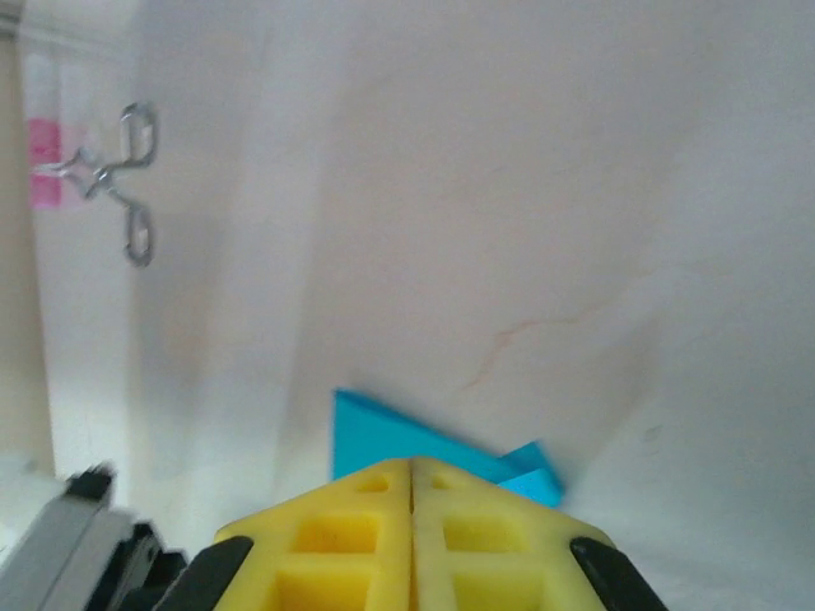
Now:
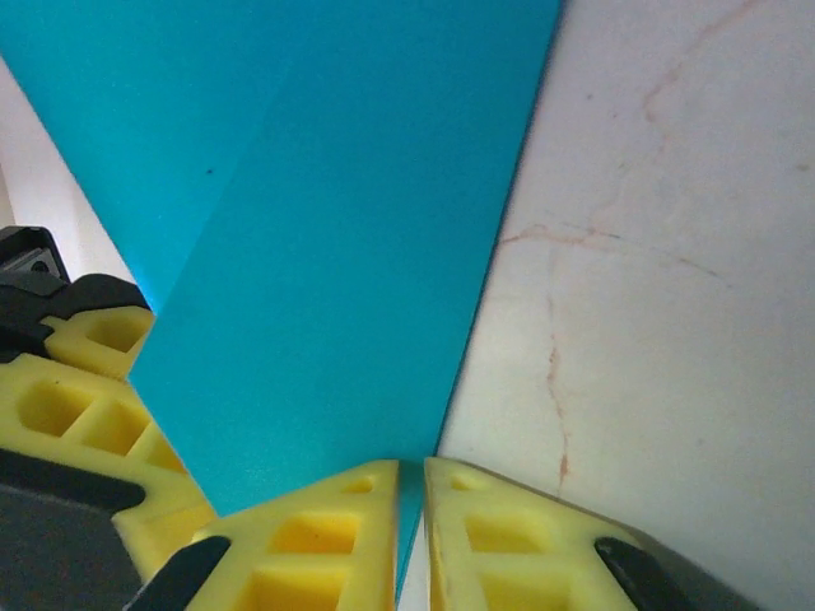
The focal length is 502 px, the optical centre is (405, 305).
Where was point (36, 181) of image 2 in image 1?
[85, 377]
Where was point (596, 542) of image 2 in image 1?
on the gripper
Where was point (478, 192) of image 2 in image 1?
[396, 436]
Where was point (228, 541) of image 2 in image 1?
on the gripper
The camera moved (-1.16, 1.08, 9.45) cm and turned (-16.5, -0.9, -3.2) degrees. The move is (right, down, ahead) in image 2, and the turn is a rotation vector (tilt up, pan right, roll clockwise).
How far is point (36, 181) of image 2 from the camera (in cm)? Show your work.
Same point in image 1: (85, 377)
Lens distortion: small
Without the rotation = (85, 377) rotated by (16.5, 0.9, 3.2) degrees = (95, 214)
Parallax in x = 95 - 36 = 59 px
Pixels from centre = 95 - 405 = -310 px
Depth = (focal length * move right - pixels from centre * move ahead) / parallax = (502 * (-1.16) - (-310) * 9.45) / 59 = (-582.32 - (-2929.5)) / 59 = 2347.18 / 59 = 39.8 cm
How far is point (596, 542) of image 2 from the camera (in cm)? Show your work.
Same point in image 1: it moves with the camera, so can't triangulate
Depth ≈ 6.2 cm
